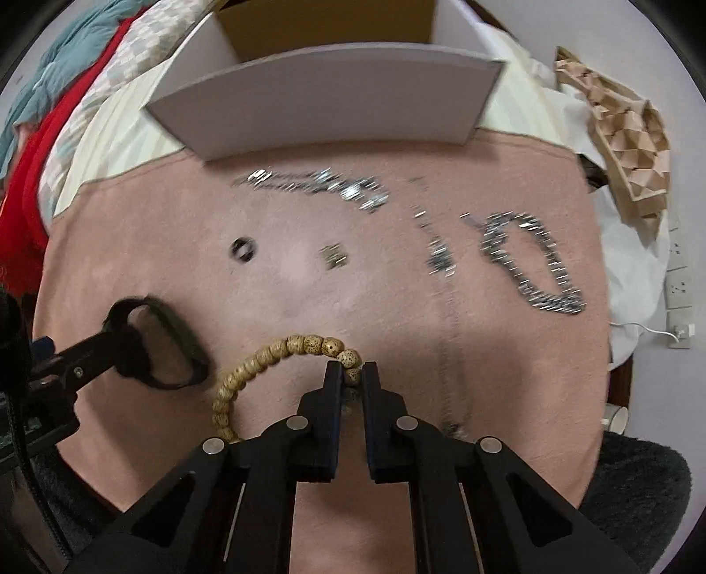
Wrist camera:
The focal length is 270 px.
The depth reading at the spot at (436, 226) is 0.135 m.
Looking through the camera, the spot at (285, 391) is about 0.132 m away.
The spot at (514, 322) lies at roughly 0.127 m from the camera.
